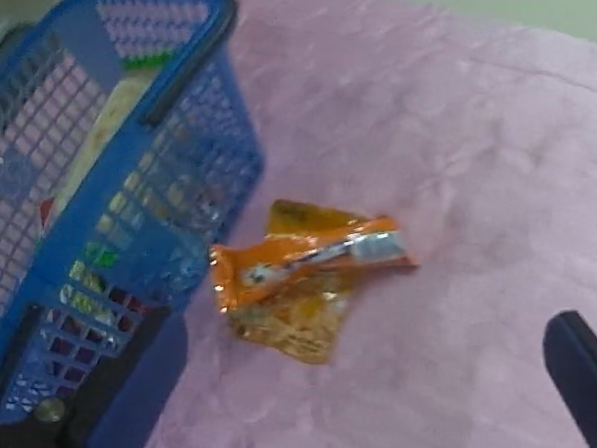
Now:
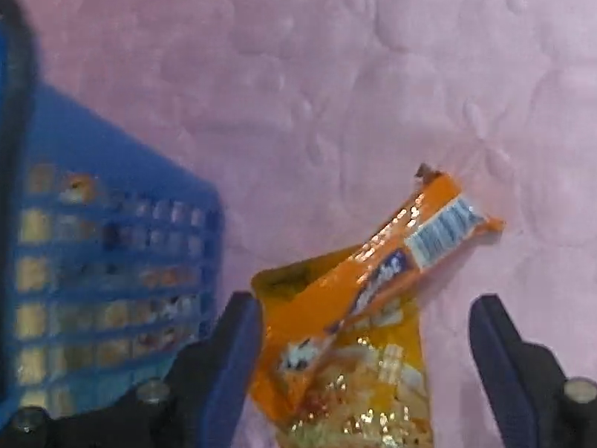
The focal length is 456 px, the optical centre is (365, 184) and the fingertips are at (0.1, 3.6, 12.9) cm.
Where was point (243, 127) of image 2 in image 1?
[294, 130]
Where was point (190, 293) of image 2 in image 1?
[227, 205]
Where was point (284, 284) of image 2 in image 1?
[291, 215]
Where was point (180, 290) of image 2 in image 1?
[218, 200]
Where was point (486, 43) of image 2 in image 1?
[456, 123]
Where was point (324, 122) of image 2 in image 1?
[345, 140]
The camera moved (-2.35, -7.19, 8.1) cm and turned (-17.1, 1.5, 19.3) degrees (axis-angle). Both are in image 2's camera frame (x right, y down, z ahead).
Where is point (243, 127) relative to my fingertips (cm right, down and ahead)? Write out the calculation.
In image 1: (294, 130)
Lens distortion: small
Without the rotation = (294, 130) rotated by (17.1, -1.5, -19.3) degrees = (237, 17)
Disparity in y = 17 - 127 = -110 px
Pixels from centre = 17 - 184 = -167 px
Depth = (focal length · move down - pixels from centre · move ahead) / disparity = (456 · (-7.19) - (-167) · 8.1) / (-110) = (-3278.64 - (-1352.7)) / (-110) = -1925.94 / (-110) = 17.5 cm
Right of the camera ≈ -4.8 cm
Down from the camera ≈ -2.3 cm
From the fingertips = (right, down, depth) - fingertips = (-4.8, -2.3, 17.5) - (0.1, 3.6, 12.9) = (-4.9, -5.9, 4.6) cm
Would closing now pinch that exact spot? no
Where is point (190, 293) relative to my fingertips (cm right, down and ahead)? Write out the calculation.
In image 1: (227, 205)
Lens distortion: noticeable, but triangulation still works here
Without the rotation = (227, 205) rotated by (17.1, -1.5, -19.3) degrees = (204, 117)
Disparity in y = 117 - 293 = -176 px
Pixels from centre = 117 - 184 = -67 px
Depth = (focal length · move down - pixels from centre · move ahead) / disparity = (456 · (-7.19) - (-67) · 8.1) / (-176) = (-3278.64 - (-542.7)) / (-176) = -2735.94 / (-176) = 15.5 cm
Right of the camera ≈ -6.4 cm
Down from the camera ≈ 4.0 cm
From the fingertips = (right, down, depth) - fingertips = (-6.4, 4.0, 15.5) - (0.1, 3.6, 12.9) = (-6.5, 0.4, 2.6) cm
Would closing now pinch that exact spot? no
